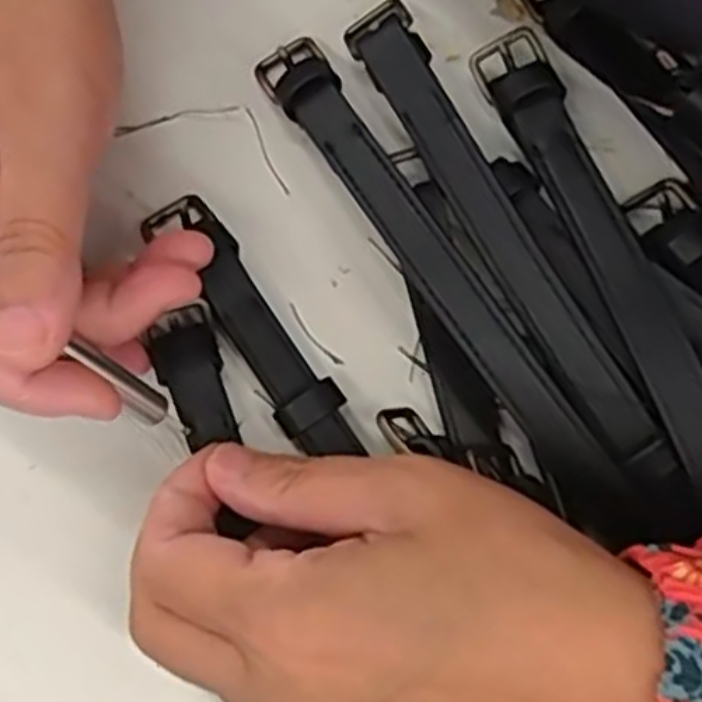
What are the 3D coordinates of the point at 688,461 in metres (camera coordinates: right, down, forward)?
(0.092, 0.030, 0.269)

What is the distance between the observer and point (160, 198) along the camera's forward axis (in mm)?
293

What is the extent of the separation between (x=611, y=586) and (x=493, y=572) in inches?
1.05

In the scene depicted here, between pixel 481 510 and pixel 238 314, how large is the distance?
97 mm

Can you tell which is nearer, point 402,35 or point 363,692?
point 363,692

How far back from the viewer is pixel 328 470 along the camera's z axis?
24.8 centimetres

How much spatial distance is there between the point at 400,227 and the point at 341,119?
0.125ft

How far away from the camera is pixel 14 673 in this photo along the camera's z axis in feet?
0.891

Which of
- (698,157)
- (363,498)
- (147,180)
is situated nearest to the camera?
(363,498)

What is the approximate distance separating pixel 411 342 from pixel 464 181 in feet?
0.171

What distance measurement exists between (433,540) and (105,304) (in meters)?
0.104

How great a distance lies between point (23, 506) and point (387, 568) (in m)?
0.124

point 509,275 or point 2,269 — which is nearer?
point 2,269

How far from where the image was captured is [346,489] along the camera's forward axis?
242 mm

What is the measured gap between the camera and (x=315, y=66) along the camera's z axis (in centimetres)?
28.4

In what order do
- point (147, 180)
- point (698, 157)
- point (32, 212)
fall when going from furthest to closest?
point (147, 180), point (698, 157), point (32, 212)

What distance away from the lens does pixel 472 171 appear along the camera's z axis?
281mm

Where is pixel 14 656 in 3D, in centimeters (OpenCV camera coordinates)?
(-10.0, 9.1, 27.2)

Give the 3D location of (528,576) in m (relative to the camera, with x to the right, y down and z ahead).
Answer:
(0.040, 0.051, 0.221)

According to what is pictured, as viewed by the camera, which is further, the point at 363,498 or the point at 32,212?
the point at 363,498

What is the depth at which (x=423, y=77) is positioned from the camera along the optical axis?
0.283 m

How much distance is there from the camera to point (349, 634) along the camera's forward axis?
21.0cm

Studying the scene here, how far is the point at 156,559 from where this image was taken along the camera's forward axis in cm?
23.1
